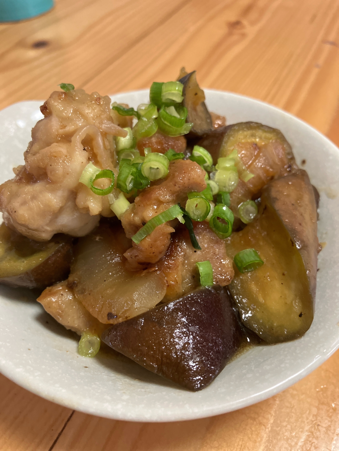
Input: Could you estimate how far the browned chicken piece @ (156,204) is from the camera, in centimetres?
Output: About 15 centimetres from the camera.
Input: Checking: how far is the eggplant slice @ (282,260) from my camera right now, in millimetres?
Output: Depth: 156 millimetres.
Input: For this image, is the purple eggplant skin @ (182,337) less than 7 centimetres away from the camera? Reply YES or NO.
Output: NO
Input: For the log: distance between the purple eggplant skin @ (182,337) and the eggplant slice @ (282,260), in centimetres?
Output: About 5 centimetres.
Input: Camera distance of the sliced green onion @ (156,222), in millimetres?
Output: 143 millimetres.
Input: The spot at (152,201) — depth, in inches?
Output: It's 6 inches away.
